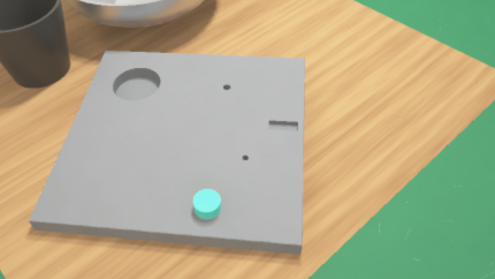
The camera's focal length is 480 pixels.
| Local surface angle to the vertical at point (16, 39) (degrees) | 10° |
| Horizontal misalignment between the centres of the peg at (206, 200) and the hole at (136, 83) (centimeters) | 15.8 cm |
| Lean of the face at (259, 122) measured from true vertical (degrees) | 90° |
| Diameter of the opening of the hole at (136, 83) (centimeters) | 4.6 cm |
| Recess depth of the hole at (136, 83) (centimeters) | 1.2 cm |
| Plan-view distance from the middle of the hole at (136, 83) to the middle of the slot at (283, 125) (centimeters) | 14.8 cm |
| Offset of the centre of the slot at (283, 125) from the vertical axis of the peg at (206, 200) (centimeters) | 10.3 cm |
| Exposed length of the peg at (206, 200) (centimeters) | 1.0 cm |
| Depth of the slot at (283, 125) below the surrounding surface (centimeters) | 0.4 cm |
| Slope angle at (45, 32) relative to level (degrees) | 81° |
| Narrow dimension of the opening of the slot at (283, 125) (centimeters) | 1.0 cm |
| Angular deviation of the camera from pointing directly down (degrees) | 41° |
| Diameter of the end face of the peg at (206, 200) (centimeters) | 2.0 cm |
